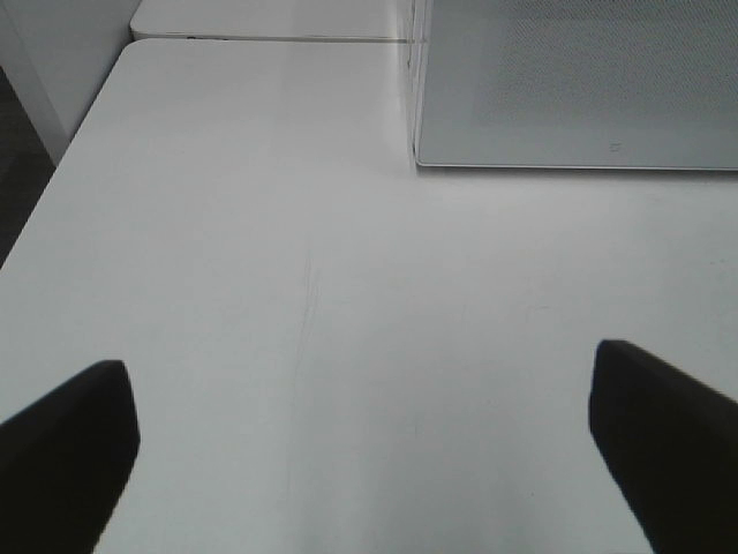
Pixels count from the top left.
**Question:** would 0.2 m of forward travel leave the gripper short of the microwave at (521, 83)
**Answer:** yes

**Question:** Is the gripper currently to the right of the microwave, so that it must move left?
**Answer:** no

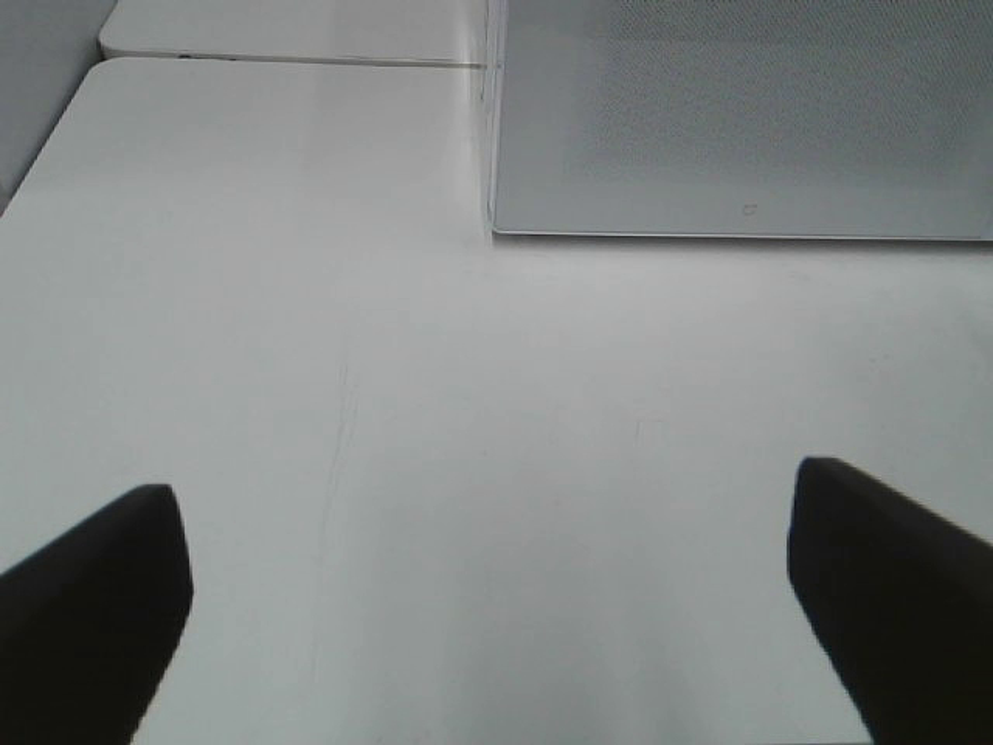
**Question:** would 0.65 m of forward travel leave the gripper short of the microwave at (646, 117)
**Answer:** no

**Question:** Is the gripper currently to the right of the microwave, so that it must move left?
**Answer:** no

